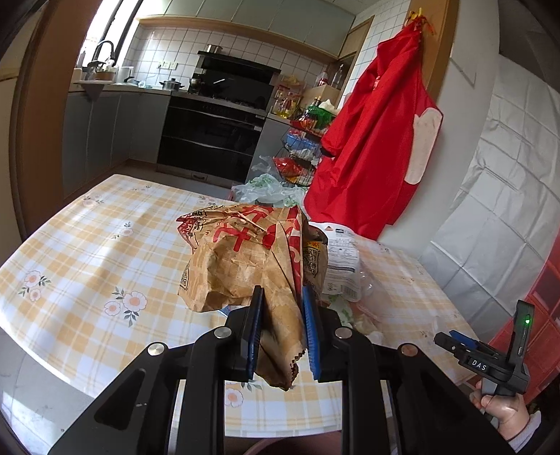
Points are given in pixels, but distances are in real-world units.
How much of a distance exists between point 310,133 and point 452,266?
115.1 centimetres

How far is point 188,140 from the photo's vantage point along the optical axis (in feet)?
5.883

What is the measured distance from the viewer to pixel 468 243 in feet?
2.273

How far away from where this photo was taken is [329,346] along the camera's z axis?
0.233ft

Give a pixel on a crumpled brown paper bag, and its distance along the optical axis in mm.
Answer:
(240, 261), 151 mm

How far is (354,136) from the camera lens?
24.57 inches

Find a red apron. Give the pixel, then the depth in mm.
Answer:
[373, 138], 608 mm

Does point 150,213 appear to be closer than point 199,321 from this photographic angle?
No

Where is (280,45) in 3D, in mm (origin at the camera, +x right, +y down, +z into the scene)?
(0, -2000, 1826)

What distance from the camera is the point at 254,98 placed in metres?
2.056

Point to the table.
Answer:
(85, 264)

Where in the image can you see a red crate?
(549, 300)

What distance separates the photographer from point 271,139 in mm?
1869

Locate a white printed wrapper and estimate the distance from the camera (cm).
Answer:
[340, 261], 34.4 cm

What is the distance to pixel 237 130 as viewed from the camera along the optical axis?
5.972 ft

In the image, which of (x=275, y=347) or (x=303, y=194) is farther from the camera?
(x=303, y=194)

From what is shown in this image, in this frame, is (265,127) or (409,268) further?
(265,127)

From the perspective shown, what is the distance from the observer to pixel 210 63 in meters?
1.779

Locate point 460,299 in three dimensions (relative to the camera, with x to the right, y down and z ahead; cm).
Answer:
(80.5, 31.4, 70.4)

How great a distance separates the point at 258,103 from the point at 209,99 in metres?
0.633

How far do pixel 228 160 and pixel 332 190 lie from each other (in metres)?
1.423

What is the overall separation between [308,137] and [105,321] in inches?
56.02
